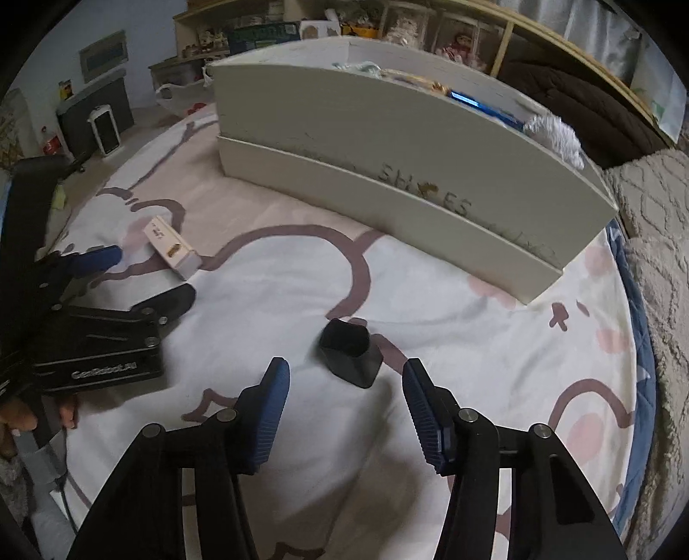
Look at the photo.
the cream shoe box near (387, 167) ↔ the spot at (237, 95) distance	128 millimeters
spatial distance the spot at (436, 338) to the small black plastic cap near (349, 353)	68 millimeters
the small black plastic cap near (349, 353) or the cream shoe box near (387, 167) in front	The small black plastic cap
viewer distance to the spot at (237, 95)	145 millimeters
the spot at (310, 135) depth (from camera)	158 millimeters
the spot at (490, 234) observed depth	155 millimeters
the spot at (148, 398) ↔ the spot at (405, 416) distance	150 millimeters
